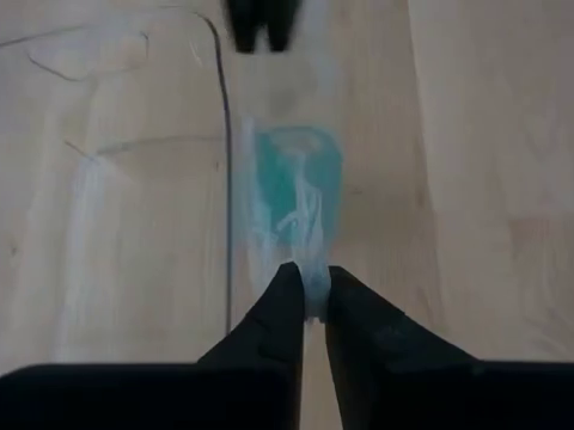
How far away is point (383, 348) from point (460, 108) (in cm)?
24.8

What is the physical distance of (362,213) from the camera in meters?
0.259

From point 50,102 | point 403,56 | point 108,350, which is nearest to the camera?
point 108,350

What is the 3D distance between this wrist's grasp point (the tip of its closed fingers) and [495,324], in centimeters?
17.0

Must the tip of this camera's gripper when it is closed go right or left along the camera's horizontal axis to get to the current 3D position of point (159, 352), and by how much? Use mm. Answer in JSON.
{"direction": "left", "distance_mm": 93}

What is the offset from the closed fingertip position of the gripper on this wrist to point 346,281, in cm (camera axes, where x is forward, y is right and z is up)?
(-1.6, 0.7, 0.4)

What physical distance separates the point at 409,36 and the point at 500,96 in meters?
0.079

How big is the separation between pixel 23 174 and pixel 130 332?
0.171 metres

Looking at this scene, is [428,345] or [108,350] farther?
[108,350]

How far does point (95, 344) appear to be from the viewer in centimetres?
26.6

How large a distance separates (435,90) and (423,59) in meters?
0.027

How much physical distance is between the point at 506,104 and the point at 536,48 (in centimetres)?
4.8

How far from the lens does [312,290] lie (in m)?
0.096

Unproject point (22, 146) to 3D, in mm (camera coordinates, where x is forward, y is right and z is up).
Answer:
(328, -230, 60)

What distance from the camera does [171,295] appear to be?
267mm

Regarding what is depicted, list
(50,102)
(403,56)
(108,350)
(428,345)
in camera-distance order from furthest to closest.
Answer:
(50,102)
(403,56)
(108,350)
(428,345)

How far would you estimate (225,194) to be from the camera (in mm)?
281

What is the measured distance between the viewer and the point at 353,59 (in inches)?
11.55

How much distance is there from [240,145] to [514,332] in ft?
0.706

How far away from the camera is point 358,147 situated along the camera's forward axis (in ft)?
0.896

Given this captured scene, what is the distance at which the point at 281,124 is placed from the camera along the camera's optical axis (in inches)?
11.36

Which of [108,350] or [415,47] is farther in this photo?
[415,47]

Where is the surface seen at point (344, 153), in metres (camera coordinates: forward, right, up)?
(0.273, 0.040, 0.043)

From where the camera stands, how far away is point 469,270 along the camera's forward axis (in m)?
0.238

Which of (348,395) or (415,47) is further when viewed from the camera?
(415,47)

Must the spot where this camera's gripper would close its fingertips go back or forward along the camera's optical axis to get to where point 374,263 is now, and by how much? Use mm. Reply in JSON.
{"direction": "forward", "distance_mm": 139}

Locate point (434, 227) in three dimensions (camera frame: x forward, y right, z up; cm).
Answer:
(24.9, 9.4, -0.8)
